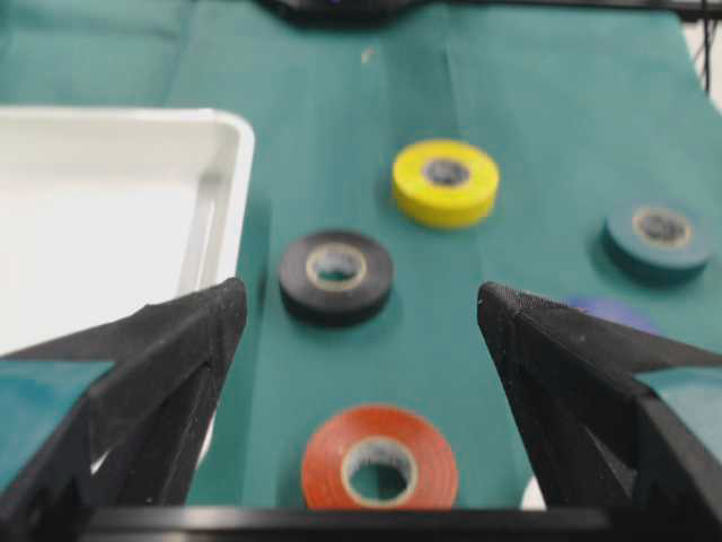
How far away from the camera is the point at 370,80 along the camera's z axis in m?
0.632

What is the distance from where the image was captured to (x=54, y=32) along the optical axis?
67.8cm

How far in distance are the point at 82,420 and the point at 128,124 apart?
443 millimetres

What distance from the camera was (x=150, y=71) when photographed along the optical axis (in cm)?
63.1

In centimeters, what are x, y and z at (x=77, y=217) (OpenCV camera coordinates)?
(-18.6, -3.3, 48.8)

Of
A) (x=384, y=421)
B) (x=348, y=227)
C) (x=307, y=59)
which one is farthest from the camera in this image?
(x=307, y=59)

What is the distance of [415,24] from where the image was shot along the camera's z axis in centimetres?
71.3

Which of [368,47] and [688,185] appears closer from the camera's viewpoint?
[688,185]

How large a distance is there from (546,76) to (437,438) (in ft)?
1.350

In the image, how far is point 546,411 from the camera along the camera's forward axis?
5.36 inches

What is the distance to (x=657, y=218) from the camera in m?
0.489

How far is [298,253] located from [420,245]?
8.7 cm

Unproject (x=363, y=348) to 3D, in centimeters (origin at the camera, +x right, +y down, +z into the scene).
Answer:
(0.8, 4.8, 41.9)

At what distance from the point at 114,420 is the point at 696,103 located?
0.641m

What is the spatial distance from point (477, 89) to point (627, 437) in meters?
0.564

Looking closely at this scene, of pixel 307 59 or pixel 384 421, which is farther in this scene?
pixel 307 59

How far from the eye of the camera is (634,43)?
27.55 inches

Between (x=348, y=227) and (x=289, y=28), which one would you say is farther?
(x=289, y=28)

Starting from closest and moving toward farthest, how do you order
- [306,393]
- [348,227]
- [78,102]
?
[306,393]
[348,227]
[78,102]

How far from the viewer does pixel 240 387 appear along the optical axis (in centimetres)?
39.5

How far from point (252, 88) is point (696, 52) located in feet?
1.468

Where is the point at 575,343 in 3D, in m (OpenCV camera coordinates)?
(0.036, 0.013, 0.115)

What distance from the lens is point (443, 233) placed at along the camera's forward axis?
493mm
